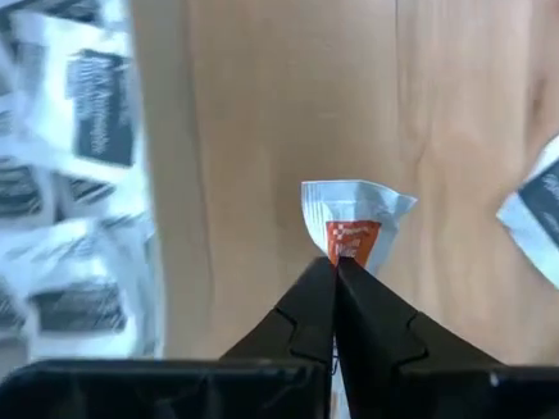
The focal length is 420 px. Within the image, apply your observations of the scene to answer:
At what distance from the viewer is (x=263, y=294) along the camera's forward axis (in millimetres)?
166

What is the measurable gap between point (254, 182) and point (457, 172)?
0.244ft

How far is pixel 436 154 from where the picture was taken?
0.147m

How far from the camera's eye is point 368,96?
146 mm

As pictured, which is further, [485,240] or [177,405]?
[485,240]

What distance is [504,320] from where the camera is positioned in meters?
0.155

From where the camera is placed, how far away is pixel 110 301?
156 millimetres

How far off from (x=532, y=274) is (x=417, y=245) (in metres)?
0.045

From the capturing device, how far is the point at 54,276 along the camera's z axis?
0.159 metres

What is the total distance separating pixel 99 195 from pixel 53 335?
0.193 ft

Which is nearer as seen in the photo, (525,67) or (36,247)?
(525,67)

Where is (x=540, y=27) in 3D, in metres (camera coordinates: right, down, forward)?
(0.088, -0.061, 0.134)

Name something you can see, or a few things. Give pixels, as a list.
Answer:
- small white sachet (351, 223)

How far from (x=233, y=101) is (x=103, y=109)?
0.044m

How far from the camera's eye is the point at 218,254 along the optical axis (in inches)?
6.50

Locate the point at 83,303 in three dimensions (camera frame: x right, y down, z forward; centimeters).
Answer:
(-7.3, 3.5, 15.9)

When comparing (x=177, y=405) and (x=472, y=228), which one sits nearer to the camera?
(x=177, y=405)

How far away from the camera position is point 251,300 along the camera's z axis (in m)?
0.167
